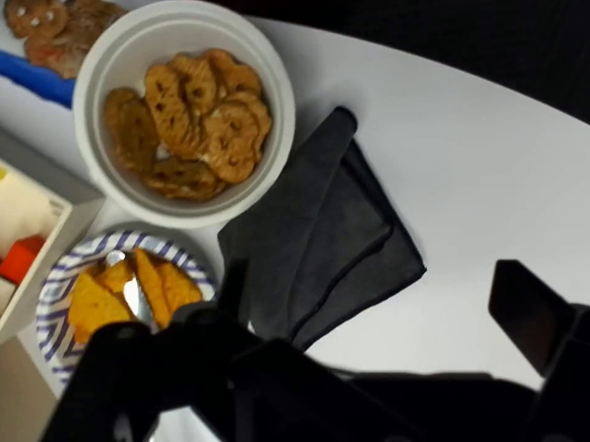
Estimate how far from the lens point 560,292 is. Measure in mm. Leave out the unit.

397

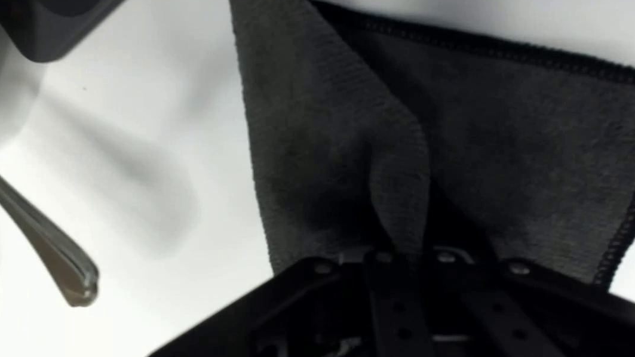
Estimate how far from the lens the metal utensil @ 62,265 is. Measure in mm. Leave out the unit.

144

